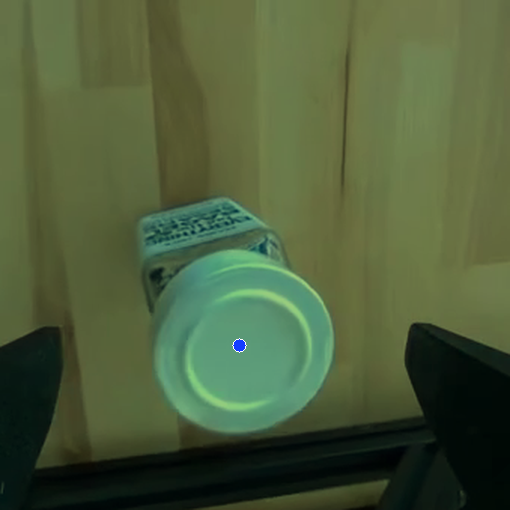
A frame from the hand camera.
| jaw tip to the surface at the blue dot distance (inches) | 0.2 |
